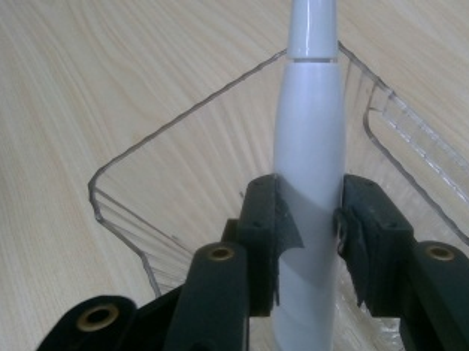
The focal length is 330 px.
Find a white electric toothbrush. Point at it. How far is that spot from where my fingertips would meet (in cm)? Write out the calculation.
Where the fingertips would meet: at (305, 198), depth ~ 11.2 cm
White electric toothbrush: at (308, 163), depth ~ 8.4 cm
Forward = object depth - fingertip depth = 8.4 - 11.2 = -2.8 cm
Right of the fingertips ~ -0.2 cm
Down from the fingertips ~ -1.1 cm
Straight-line distance = sqrt(forward**2 + right**2 + down**2) = sqrt((-2.8)**2 + (-0.2)**2 + (-1.1)**2) = 3.0 cm
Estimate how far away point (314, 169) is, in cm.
8.4
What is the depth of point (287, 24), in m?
0.283
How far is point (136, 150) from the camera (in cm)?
23.3
